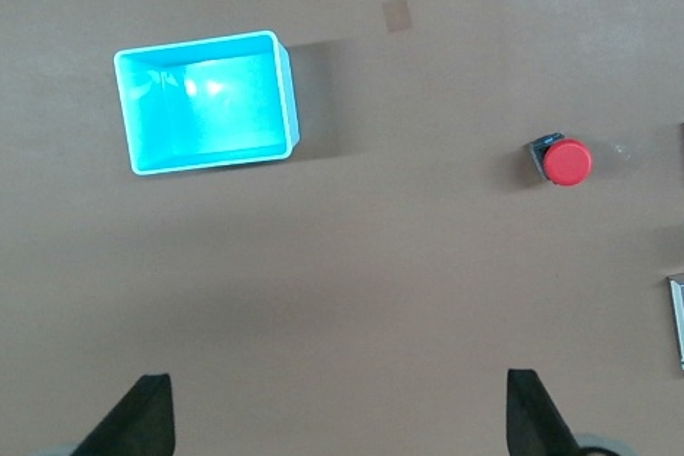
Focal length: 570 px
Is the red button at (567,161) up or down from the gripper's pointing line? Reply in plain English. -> In the gripper's frame, the vertical direction toward the red button at (567,161) is up.
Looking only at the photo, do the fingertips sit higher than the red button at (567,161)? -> No.
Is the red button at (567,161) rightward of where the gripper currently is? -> Yes.
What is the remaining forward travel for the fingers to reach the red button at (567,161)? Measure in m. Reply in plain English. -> Counting only the direction the gripper points, the red button at (567,161) is ahead of the jaw tips by 0.307 m.
